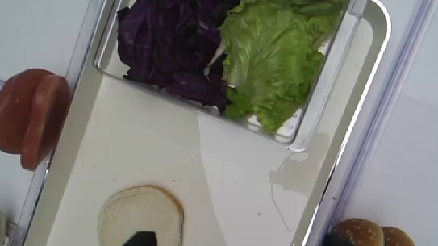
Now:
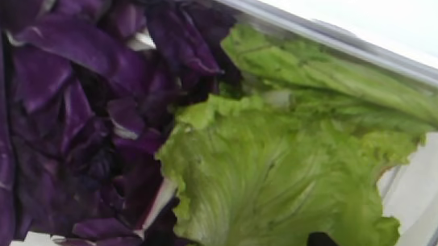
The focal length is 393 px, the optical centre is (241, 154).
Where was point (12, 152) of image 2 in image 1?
[154, 32]
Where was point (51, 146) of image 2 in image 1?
[171, 29]
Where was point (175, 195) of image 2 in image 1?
[224, 52]
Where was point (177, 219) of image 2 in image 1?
[223, 69]
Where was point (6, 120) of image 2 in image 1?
[154, 16]
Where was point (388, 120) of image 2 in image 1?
[315, 5]
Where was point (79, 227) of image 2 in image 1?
[177, 75]
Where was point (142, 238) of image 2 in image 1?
[207, 74]
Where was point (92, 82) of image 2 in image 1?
[192, 0]
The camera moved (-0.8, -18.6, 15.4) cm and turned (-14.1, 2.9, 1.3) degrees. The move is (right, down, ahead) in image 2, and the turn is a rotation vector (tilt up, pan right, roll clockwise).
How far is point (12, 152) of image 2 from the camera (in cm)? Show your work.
Match in image 1: (154, 32)
Lens distortion: small
Without the rotation = (154, 32) rotated by (14.1, -2.9, -1.3) degrees = (117, -85)
Shift in y = -85 - 152 = -237 px
Pixels from centre = -85 - 154 = -239 px
Depth = (focal length × move down - pixels from centre × move ahead) / shift = (393 × (-18.6) - (-239) × 15.4) / (-237) = (-7309.8 - (-3680.6)) / (-237) = -3629.2 / (-237) = 15.3 cm
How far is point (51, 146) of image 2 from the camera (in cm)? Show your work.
Match in image 1: (171, 29)
Lens distortion: small
Without the rotation = (171, 29) rotated by (14.1, -2.9, -1.3) degrees = (136, -89)
Shift in y = -89 - 146 = -235 px
Pixels from centre = -89 - 154 = -243 px
Depth = (focal length × move down - pixels from centre × move ahead) / shift = (393 × (-18.6) - (-243) × 15.4) / (-235) = (-7309.8 - (-3742.2)) / (-235) = -3567.6 / (-235) = 15.2 cm
